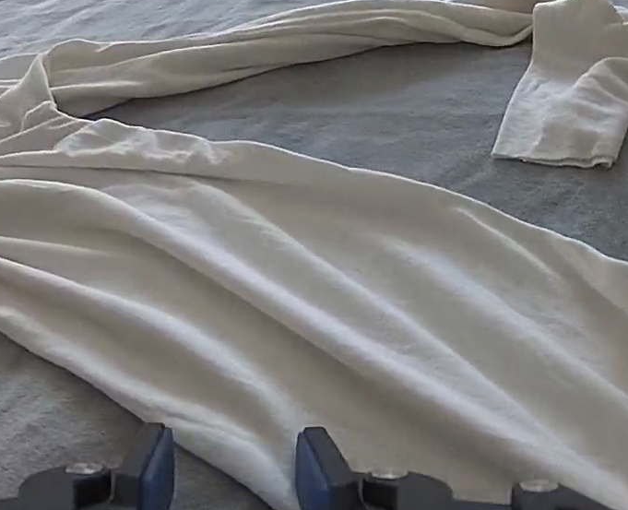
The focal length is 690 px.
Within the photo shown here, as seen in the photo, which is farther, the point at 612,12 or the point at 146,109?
the point at 146,109

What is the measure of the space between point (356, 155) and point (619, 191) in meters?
0.105

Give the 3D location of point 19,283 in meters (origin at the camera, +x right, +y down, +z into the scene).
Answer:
(-0.106, 0.010, 0.232)

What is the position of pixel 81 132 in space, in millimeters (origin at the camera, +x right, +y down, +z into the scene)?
(-104, -56, 294)

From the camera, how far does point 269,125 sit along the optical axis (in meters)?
0.300

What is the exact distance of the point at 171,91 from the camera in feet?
1.083

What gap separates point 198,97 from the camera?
0.330 m

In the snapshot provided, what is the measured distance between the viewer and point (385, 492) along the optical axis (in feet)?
0.316

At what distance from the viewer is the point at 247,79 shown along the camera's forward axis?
1.104ft

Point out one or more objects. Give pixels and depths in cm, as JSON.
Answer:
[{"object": "white long-sleeved garment", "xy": [225, 253], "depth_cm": 23.0}]

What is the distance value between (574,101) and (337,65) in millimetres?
125

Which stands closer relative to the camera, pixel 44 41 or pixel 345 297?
pixel 345 297

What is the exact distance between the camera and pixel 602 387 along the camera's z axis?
17.1cm

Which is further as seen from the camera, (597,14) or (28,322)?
(597,14)

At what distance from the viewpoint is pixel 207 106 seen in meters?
0.322

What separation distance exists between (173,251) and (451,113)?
135 mm

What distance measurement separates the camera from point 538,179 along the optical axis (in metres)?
0.247

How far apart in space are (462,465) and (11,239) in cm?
19.3
